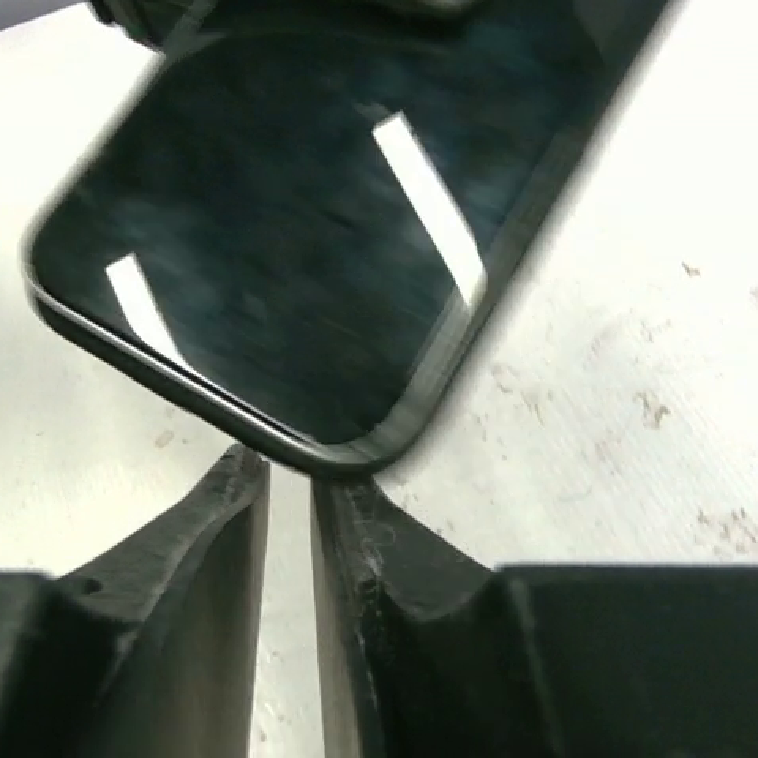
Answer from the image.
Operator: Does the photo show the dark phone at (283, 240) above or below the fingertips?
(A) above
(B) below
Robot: A
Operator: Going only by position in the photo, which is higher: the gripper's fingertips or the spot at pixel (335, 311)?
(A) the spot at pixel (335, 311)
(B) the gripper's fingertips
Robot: A
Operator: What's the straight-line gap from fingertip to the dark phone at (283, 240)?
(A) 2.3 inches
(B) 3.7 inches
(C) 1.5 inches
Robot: A
